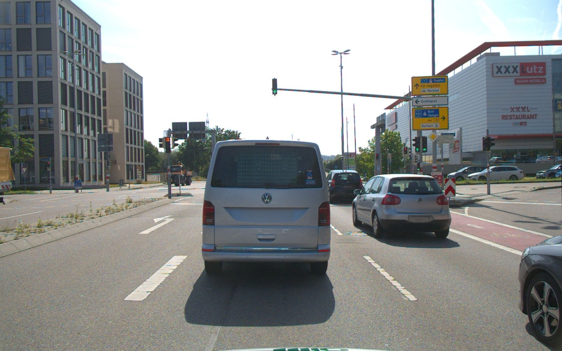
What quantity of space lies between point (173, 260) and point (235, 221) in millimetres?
2485

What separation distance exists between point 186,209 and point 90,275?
38.5 ft

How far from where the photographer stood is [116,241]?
10.4 meters

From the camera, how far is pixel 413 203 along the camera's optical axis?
1039 centimetres

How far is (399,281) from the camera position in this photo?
6.77 m

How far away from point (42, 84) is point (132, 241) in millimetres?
64768

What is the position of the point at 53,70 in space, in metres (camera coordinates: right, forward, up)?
(-32.24, 65.67, 13.48)

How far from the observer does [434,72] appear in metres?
27.6

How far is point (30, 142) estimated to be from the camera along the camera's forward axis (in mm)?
55312

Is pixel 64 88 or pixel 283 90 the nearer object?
pixel 283 90

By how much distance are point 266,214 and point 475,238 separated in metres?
6.74

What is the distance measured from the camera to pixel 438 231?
10.8 m

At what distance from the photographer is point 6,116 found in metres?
53.5

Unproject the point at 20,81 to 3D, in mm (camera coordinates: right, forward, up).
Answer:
(-36941, 65709, 12121)

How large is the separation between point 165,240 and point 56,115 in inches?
2483

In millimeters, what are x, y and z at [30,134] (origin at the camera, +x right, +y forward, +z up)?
(-35344, 65593, 5099)

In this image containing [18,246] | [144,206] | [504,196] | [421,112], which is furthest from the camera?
[421,112]

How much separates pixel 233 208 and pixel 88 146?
3038 inches

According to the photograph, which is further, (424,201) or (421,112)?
(421,112)

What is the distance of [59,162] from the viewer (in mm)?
65806

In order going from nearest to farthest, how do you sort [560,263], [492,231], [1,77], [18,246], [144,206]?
[560,263], [18,246], [492,231], [144,206], [1,77]

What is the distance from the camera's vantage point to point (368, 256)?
8555 mm

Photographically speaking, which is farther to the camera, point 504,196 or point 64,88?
point 64,88
